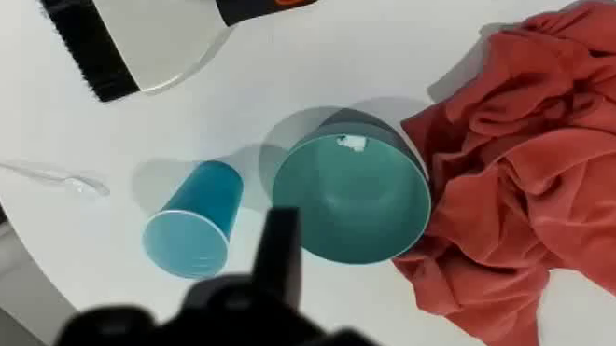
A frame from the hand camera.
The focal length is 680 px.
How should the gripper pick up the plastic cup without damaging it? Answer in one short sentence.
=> Grip it gently around its sides so the thin wall doesn't get crushed.
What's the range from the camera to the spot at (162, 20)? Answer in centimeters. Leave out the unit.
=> 68.1
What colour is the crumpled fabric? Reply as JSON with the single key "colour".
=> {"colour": "red"}
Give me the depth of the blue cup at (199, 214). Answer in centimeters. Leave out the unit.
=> 70.9
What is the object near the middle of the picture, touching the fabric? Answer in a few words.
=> a green bowl
